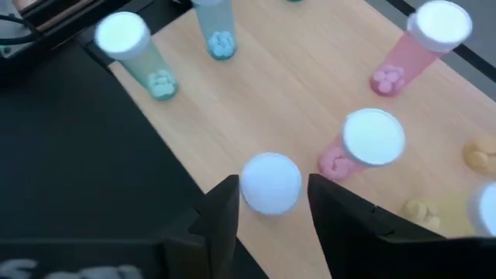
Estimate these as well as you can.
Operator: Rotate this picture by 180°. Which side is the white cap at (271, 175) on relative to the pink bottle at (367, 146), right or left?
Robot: right
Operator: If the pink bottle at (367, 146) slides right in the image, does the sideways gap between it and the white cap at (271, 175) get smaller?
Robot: no
